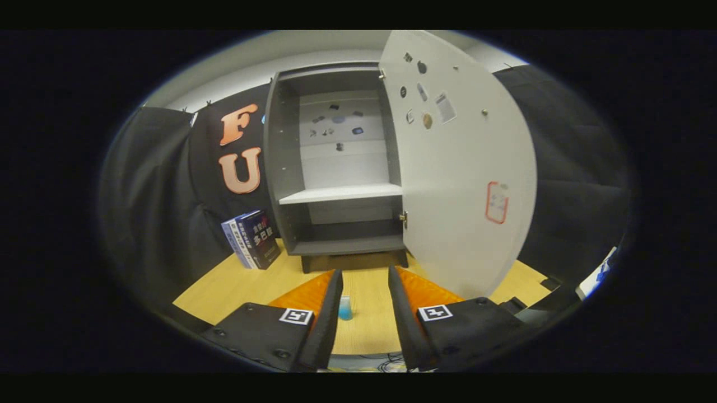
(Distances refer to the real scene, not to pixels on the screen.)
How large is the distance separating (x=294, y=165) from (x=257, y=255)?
0.42 m

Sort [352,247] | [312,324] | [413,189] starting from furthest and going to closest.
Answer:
[352,247], [413,189], [312,324]

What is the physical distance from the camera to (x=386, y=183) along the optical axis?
0.76 metres

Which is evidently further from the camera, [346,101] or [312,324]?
[346,101]

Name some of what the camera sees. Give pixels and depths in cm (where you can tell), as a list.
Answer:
- cabinet (341, 167): 80.2 cm
- bench (369, 330)

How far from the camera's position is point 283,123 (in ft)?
1.89

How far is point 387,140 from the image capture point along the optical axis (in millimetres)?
726

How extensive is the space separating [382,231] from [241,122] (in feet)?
3.50

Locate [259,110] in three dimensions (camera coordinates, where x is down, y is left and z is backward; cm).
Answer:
(-54.1, 54.9, -85.9)

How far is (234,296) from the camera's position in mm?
430

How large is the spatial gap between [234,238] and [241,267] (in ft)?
0.54

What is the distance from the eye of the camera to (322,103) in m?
0.77

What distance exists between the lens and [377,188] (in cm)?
60.2

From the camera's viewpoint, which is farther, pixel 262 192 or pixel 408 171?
pixel 262 192

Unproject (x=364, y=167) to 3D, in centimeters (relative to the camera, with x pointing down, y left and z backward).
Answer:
(-12.9, -9.1, -79.3)

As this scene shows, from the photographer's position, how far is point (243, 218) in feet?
1.84

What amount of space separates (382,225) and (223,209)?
1047 mm

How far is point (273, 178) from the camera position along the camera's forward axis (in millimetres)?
499
